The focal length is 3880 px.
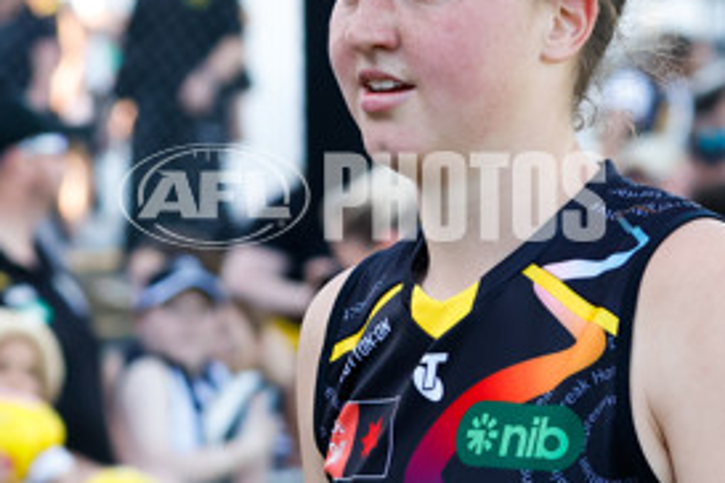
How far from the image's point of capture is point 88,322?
10567mm

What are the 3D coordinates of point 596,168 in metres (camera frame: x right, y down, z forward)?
(0.24, -0.08, 4.06)

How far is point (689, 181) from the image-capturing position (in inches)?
547

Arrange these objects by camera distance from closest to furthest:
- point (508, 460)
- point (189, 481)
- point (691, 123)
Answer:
1. point (508, 460)
2. point (189, 481)
3. point (691, 123)

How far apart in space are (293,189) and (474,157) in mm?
8413

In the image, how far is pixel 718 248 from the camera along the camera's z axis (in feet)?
11.9

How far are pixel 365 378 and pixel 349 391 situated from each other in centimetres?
10

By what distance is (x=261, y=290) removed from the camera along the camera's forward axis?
11901mm

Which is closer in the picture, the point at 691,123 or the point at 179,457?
the point at 179,457

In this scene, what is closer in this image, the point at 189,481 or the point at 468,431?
the point at 468,431

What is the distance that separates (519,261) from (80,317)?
261 inches

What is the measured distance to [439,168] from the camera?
13.0ft

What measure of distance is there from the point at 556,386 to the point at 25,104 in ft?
23.4

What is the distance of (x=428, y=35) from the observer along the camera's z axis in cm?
382

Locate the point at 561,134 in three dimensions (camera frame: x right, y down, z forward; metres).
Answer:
(0.21, -0.11, 4.03)

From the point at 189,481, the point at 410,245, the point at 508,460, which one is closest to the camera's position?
the point at 508,460

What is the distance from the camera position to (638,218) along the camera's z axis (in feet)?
12.5

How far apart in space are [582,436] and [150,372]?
745 centimetres

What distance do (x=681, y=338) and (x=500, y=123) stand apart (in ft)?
1.50

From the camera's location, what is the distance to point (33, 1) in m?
16.2

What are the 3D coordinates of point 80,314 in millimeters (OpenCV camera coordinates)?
(-761, 197, 10496)

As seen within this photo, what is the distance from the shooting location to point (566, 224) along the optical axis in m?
3.93

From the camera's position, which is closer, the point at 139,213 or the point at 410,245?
the point at 410,245
